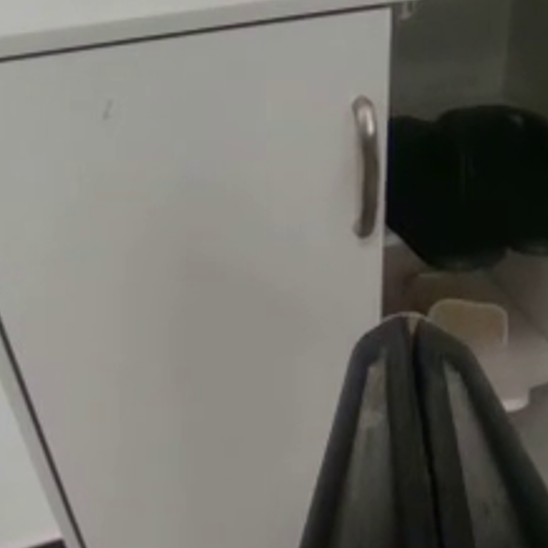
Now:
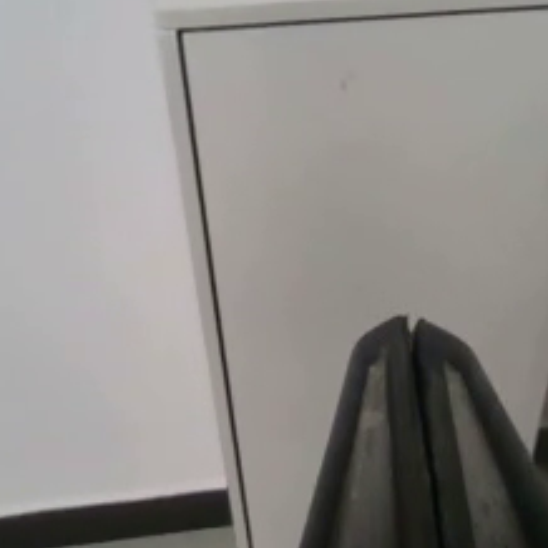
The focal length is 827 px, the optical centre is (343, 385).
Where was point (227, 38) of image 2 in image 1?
out of view
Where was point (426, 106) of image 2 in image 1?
[199, 127]
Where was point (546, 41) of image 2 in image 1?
[313, 50]
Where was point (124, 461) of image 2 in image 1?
out of view
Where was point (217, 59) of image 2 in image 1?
out of view
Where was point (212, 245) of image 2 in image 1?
out of view
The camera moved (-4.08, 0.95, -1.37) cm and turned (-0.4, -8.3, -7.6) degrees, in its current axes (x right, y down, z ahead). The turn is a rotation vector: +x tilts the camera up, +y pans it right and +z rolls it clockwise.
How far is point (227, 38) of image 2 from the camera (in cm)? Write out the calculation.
Same point in image 1: out of view, so can't triangulate
Depth ≈ 41.7 cm
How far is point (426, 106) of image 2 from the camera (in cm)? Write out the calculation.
Same point in image 1: (199, 127)
Lens distortion: small
With the camera's turn undone = (199, 127) rotated by (0.4, 8.3, 7.6) degrees = (355, 115)
Shift in x = 355 - 426 = -71 px
Pixels from centre = 355 - 343 = 12 px
Depth = (focal length * move right - pixels from centre * move ahead) / shift = (827 * (-4.08) - 12 * (-1.37)) / (-71) = (-3374.16 - (-16.44)) / (-71) = -3357.72 / (-71) = 47.3 cm
